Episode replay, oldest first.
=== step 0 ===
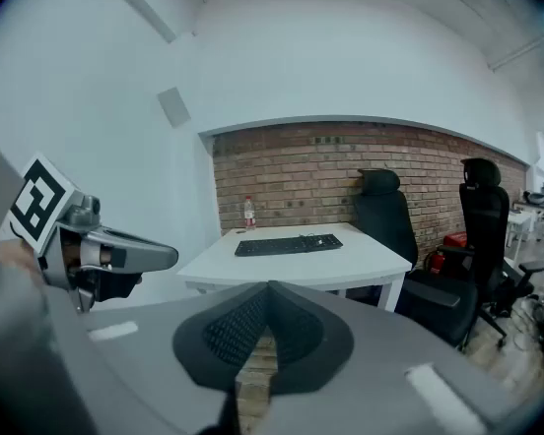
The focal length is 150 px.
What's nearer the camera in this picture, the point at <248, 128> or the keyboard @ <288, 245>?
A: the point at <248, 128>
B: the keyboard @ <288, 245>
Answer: B
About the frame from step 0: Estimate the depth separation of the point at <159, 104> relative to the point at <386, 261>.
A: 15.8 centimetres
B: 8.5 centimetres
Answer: A
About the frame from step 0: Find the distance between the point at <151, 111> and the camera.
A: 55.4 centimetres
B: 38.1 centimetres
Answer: A
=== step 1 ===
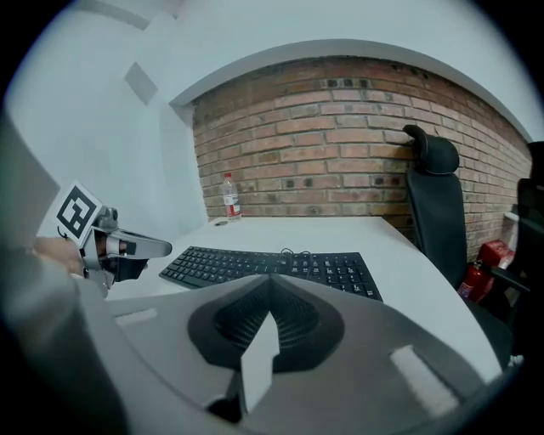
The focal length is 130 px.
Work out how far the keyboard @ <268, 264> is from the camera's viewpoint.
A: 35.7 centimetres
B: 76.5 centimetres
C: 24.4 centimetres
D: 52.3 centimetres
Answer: C
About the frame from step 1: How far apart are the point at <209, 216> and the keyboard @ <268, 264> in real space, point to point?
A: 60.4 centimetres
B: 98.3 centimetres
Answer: A
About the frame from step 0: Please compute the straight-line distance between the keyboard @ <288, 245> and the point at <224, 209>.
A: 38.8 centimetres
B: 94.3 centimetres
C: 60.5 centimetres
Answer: C
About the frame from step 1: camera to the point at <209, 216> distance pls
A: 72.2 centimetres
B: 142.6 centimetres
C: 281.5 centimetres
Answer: A
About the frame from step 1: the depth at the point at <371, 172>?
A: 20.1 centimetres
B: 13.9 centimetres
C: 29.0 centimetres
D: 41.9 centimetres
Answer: D
